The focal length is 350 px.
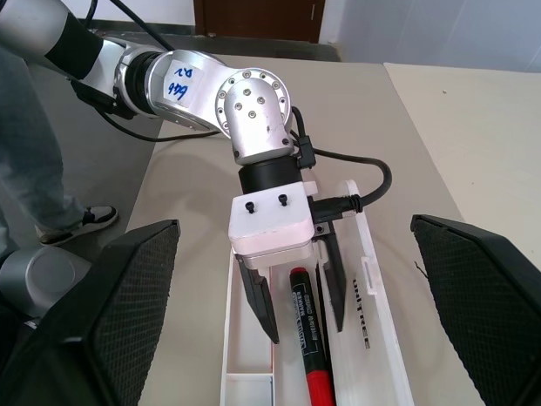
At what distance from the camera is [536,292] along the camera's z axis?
6.1 centimetres

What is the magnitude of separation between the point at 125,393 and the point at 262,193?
15.3 cm

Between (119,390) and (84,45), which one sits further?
(84,45)

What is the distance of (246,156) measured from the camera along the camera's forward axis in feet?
0.803

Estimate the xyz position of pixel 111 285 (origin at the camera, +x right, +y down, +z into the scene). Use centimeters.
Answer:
(-3.0, 1.5, 6.3)

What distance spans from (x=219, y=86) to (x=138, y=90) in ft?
0.298

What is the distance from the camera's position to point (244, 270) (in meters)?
0.227

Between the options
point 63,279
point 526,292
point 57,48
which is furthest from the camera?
point 63,279

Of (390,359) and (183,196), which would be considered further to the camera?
(183,196)

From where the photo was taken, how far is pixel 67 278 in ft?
1.457

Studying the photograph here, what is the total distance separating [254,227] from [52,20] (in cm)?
25.2

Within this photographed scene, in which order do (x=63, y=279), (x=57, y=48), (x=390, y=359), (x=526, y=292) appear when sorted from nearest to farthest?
(x=526, y=292)
(x=390, y=359)
(x=57, y=48)
(x=63, y=279)

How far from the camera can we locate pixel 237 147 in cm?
25.0

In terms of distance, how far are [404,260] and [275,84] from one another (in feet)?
0.730

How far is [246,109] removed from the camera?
0.813ft

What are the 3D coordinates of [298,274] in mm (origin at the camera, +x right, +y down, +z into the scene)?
(25, 64, 306)

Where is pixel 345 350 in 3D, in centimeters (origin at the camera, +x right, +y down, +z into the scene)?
(5.5, 10.8, 25.0)

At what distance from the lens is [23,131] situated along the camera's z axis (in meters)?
0.807

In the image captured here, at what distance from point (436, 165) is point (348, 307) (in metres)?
0.318

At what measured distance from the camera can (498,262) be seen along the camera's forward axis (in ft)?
0.223

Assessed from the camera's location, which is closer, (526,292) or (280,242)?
(526,292)

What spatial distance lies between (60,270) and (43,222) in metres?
0.713

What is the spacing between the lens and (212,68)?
0.854 ft
